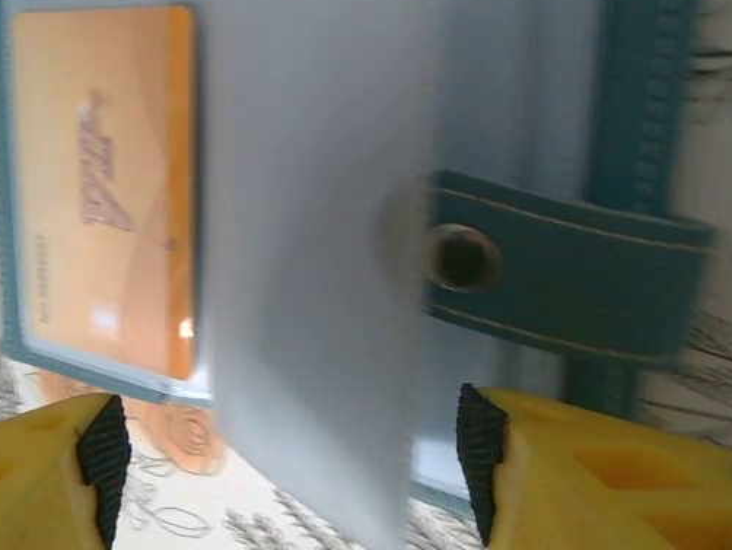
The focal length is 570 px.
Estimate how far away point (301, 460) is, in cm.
11.4
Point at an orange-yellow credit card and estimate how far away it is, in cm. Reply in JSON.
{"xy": [104, 97], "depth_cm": 13.3}
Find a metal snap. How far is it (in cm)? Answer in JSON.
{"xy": [464, 261], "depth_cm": 9.1}
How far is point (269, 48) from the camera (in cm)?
10.3
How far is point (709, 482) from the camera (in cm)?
6.1
